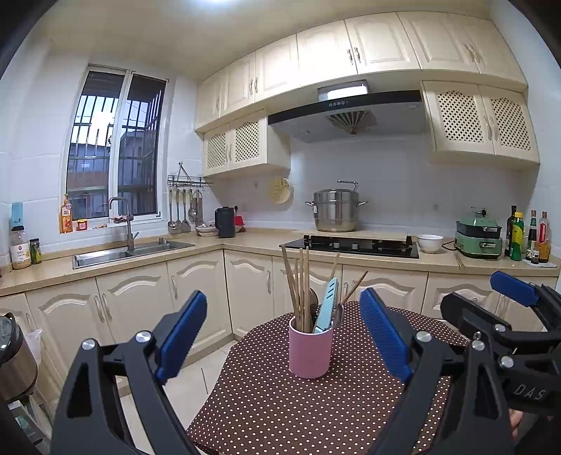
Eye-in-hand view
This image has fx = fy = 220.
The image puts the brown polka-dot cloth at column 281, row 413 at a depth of 25.1 cm.
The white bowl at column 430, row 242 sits 86.6 cm from the camera.
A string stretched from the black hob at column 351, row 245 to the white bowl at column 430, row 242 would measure 41.4 cm.
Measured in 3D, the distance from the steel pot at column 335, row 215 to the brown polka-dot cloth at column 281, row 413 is 104.1 cm.
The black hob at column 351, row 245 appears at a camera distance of 107.0 cm.
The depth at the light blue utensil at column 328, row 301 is 37.7 cm.
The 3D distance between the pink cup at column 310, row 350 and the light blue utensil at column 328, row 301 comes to 9.7 cm.
